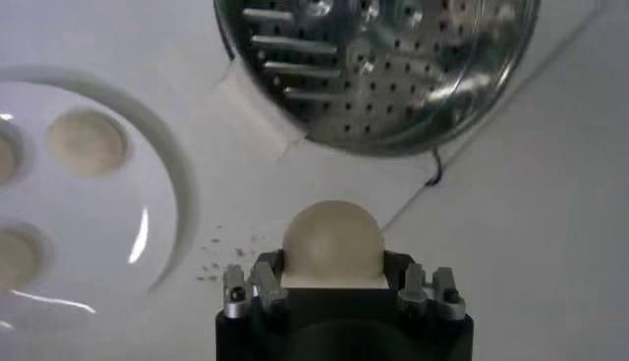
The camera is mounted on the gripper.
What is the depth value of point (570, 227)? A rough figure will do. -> ~68 centimetres
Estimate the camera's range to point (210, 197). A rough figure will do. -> ~48 centimetres
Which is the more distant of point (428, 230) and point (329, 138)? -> point (428, 230)
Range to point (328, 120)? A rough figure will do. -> ~35 centimetres
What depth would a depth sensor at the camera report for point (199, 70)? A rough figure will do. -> ~44 centimetres
